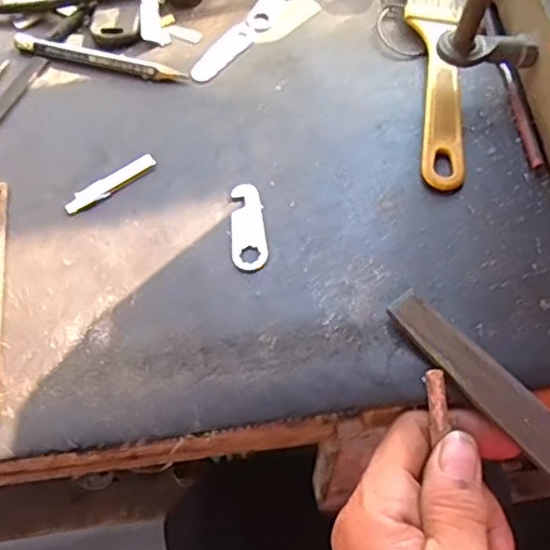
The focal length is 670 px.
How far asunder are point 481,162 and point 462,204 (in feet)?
0.091

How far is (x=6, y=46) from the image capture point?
14.99 inches

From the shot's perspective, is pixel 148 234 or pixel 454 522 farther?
pixel 148 234

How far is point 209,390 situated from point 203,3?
0.233 metres

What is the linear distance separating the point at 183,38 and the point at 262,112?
0.071 meters

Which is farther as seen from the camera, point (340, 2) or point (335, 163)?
point (340, 2)

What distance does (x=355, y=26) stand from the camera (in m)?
0.379

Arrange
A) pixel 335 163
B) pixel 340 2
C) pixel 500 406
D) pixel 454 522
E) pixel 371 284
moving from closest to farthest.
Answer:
pixel 454 522 < pixel 500 406 < pixel 371 284 < pixel 335 163 < pixel 340 2

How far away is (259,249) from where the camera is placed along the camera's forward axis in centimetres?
30.7

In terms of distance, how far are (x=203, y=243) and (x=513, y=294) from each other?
0.458 feet

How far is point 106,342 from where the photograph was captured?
29.0cm

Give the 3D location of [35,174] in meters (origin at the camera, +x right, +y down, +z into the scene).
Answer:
(-0.120, -0.050, 0.338)

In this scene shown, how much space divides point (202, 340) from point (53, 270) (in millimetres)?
80

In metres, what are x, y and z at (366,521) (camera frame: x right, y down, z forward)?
(0.034, 0.092, 0.247)

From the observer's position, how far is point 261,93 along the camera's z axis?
13.98 inches

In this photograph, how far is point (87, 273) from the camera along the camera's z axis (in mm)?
308

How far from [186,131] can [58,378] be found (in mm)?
139

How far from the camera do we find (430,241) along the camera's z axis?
1.011ft

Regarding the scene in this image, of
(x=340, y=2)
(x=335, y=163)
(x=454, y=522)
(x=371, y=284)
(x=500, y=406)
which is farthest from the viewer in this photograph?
(x=340, y=2)

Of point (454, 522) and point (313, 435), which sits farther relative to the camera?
point (313, 435)

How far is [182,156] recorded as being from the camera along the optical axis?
335 mm

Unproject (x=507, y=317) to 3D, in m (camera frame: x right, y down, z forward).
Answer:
(0.099, 0.018, 0.290)

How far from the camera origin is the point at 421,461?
0.867 feet
